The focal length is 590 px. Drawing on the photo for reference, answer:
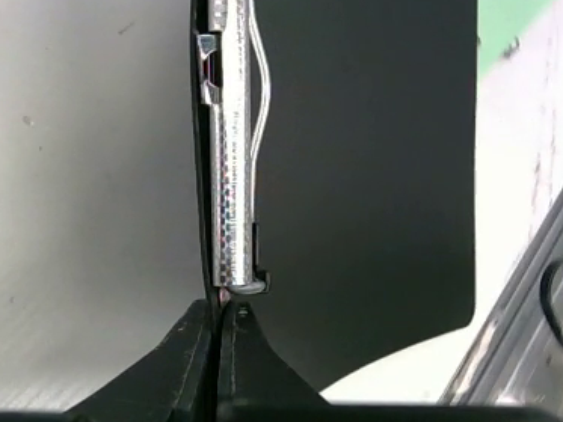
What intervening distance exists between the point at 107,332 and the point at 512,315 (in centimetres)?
28.4

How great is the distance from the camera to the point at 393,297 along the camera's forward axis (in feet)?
1.102

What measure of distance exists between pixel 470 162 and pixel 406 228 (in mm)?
74

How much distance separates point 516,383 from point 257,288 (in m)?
0.328

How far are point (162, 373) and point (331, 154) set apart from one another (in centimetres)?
23.3

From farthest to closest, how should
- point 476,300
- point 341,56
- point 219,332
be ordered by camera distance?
point 476,300, point 341,56, point 219,332

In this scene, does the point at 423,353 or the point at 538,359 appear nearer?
the point at 423,353

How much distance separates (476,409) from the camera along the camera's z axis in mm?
35

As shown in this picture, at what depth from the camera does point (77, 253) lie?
0.239 meters

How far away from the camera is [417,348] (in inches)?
13.74

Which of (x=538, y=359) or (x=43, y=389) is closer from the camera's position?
(x=43, y=389)

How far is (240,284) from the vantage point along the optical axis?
0.119 metres

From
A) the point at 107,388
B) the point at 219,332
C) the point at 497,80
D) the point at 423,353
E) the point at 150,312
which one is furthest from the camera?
the point at 497,80

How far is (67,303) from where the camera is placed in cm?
23.5

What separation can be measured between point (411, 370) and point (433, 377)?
0.021m

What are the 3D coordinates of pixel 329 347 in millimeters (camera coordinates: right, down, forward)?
(25, 72, 307)

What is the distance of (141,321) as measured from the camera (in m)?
0.252

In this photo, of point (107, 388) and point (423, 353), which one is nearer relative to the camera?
point (107, 388)

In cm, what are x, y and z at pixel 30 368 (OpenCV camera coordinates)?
(-9.9, 6.2, 22.3)

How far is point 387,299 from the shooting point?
13.12 inches

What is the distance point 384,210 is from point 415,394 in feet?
0.362

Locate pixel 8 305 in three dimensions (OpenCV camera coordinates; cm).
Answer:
(-10.7, 3.7, 22.1)

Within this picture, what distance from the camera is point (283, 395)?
85mm
